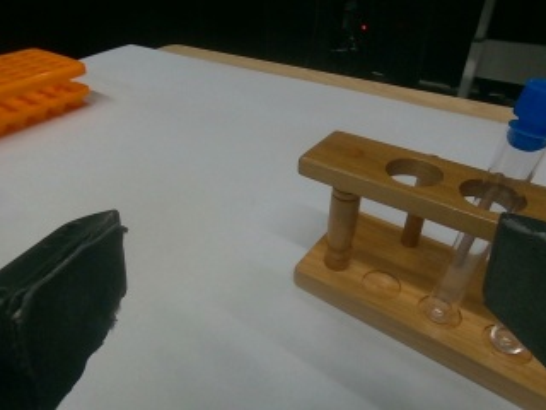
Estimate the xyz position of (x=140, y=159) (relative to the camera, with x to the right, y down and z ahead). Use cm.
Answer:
(-12.1, -4.1, 33.6)

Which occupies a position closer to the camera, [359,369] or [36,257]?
[36,257]

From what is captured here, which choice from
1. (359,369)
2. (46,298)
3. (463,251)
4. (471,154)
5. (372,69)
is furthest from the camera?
(372,69)

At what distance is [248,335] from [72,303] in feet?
0.445

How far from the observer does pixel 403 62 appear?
1.744 meters

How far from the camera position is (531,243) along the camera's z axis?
7.5 cm

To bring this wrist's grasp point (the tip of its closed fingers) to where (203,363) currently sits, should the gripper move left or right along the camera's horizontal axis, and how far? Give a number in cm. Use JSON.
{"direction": "left", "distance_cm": 4.0}

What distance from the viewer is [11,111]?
0.375 meters

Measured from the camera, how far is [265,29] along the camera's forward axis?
1527mm

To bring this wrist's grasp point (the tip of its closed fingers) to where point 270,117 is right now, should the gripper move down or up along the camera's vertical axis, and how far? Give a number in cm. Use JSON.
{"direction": "up", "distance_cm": 10.1}

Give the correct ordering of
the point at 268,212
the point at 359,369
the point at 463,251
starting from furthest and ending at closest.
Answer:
the point at 268,212, the point at 359,369, the point at 463,251

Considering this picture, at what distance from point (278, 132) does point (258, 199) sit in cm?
11.3

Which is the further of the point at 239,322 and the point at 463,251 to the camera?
the point at 239,322

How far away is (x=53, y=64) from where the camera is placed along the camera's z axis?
416 millimetres

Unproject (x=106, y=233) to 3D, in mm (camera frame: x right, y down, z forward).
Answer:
(-35, 6, 78)

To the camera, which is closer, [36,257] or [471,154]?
[36,257]

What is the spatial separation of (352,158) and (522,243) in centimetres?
9.2

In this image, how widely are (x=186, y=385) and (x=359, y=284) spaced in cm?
9.9

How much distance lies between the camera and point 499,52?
1461mm

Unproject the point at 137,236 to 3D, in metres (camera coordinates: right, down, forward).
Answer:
(-0.094, 0.022, 0.254)

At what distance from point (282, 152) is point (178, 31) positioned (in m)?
1.493

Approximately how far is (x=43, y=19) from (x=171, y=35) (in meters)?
0.567

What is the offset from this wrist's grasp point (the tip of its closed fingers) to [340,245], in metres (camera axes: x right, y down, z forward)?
(0.028, 0.015, 0.081)

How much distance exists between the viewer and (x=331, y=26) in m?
1.587

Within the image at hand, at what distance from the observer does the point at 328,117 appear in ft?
1.303

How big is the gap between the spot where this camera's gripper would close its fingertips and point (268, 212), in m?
0.158

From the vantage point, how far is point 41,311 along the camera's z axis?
0.059 meters
